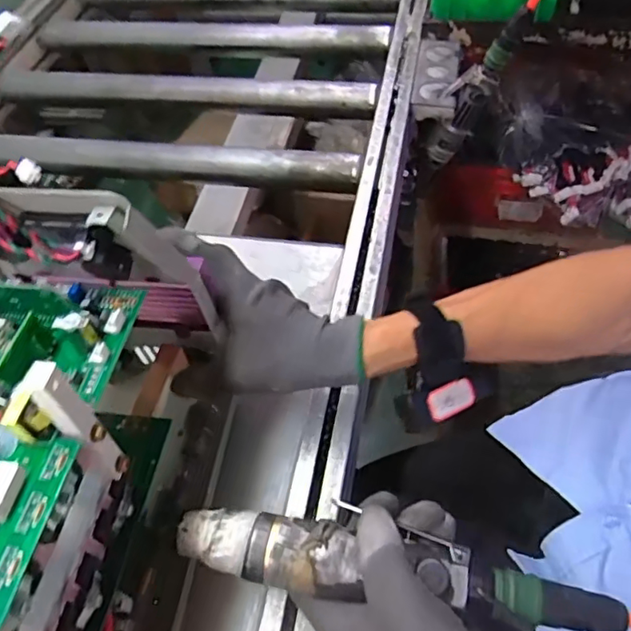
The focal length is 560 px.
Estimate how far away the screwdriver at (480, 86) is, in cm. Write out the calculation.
Opposite edges: (524, 6), (433, 167)
Real size across the line of sight ~ 24.7 cm
Apparent size = sqrt((524 - 433)**2 + (167 - 6)**2) = 185 px
Depth = focal length * real size / apparent size = 560 * 24.7 / 185 = 74.8 cm
